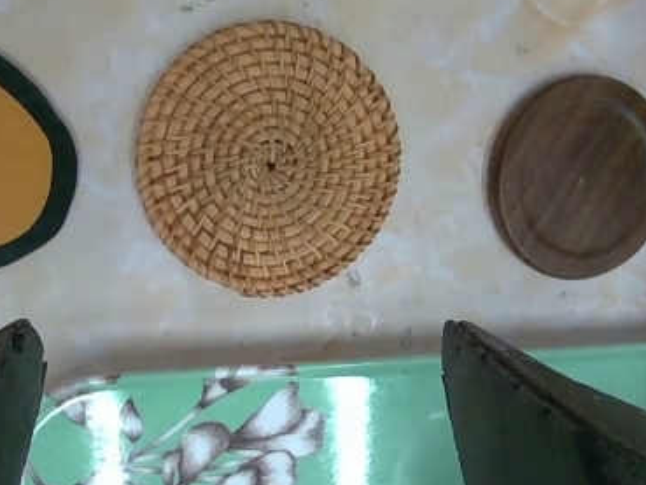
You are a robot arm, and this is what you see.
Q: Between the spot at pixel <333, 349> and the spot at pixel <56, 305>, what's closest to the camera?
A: spot at pixel <56, 305>
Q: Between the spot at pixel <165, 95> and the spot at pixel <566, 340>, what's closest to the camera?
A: spot at pixel <165, 95>
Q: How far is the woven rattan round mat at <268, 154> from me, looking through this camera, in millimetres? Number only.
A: 270
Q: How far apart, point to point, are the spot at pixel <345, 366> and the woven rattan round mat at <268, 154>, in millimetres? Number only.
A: 94
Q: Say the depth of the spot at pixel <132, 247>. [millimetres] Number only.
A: 262
